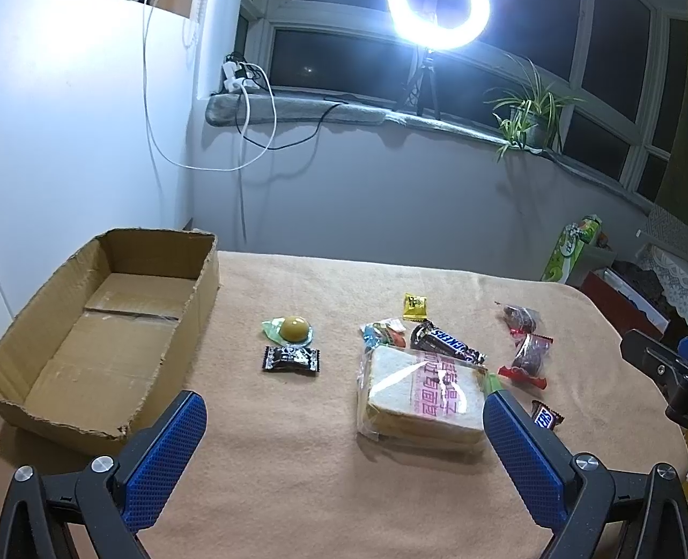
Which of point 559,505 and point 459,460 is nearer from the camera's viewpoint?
point 559,505

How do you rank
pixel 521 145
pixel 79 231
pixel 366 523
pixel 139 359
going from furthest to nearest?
pixel 521 145 → pixel 79 231 → pixel 139 359 → pixel 366 523

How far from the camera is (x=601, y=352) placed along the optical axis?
0.36 metres

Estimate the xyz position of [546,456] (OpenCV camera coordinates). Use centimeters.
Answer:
(5.2, 4.4, 6.3)

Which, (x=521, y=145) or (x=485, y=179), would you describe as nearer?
(x=521, y=145)

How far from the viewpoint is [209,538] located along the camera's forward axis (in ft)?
0.48

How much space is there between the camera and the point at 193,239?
0.34 m

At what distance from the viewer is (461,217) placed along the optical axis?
850mm

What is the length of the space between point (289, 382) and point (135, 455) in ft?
0.69

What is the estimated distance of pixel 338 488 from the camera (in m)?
0.19

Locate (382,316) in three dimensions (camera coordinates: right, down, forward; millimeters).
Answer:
(43, 41, 367)

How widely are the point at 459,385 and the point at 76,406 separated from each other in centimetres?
32.0

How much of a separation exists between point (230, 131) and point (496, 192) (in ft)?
2.31

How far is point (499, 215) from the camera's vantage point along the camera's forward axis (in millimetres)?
852

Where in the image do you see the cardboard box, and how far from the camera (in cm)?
(100, 337), 26.0 cm

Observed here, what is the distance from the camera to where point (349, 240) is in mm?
869

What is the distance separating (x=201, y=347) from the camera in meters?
0.29

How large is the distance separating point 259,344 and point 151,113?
48.7cm
